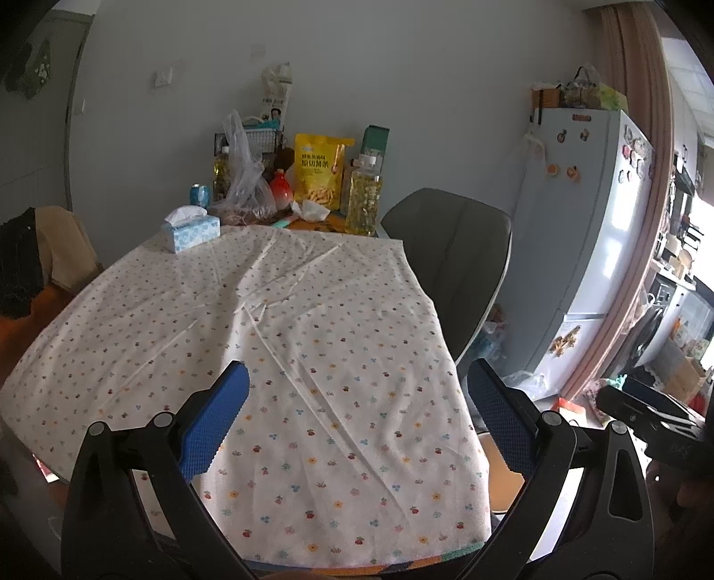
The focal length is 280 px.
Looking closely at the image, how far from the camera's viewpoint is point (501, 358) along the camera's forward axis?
118.8cm

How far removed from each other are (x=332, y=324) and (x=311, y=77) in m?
1.038

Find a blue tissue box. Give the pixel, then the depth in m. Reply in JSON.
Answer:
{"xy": [191, 230], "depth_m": 0.550}

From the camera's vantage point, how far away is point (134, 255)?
49.6 cm

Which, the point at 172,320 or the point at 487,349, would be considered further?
the point at 487,349

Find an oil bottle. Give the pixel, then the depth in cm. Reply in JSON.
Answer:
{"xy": [365, 199], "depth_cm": 73.3}

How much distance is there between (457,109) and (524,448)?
1.291 m

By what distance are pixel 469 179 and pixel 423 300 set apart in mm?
899

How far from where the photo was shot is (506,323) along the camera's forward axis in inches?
48.16

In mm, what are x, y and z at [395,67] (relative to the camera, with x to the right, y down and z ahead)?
(163, -920, 880)

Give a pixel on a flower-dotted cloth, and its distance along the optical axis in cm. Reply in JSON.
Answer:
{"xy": [290, 339], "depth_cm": 36.1}

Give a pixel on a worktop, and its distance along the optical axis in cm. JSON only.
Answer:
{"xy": [134, 321], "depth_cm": 31.8}

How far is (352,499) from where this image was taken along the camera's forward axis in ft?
0.602

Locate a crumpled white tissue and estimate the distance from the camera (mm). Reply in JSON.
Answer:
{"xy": [310, 209], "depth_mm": 895}

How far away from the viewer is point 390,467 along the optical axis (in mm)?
217

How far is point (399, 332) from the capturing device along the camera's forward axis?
41.0 cm

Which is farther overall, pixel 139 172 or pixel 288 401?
pixel 139 172

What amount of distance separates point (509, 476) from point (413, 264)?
30.03 inches

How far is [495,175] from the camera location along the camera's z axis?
111.8cm

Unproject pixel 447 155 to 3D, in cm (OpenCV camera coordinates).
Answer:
(40.1, -57.9, 107.6)

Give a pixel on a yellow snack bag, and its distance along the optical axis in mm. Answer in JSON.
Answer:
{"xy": [320, 170], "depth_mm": 892}

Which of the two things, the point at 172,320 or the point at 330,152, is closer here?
the point at 172,320

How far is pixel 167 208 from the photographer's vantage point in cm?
108.2
